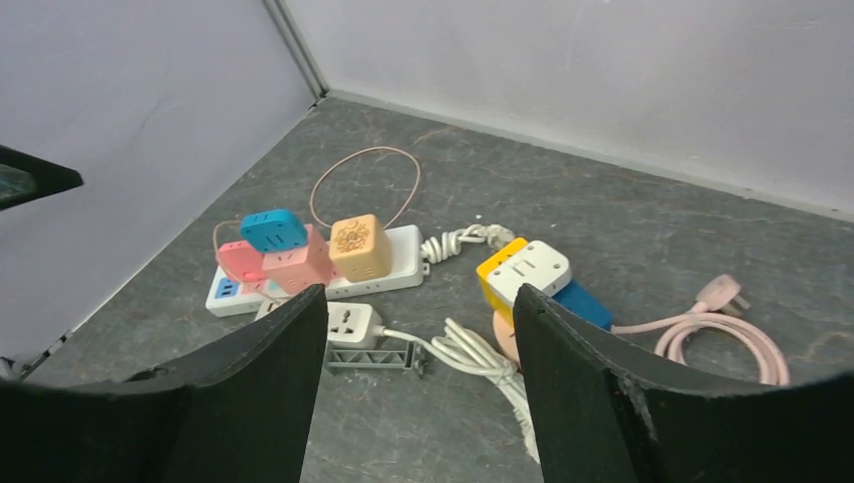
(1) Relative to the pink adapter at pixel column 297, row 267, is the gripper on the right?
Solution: Yes.
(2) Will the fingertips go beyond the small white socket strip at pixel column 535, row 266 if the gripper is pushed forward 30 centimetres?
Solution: Yes.
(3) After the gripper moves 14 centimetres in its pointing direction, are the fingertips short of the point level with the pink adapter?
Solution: Yes.
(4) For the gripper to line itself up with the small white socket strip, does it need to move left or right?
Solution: Right.
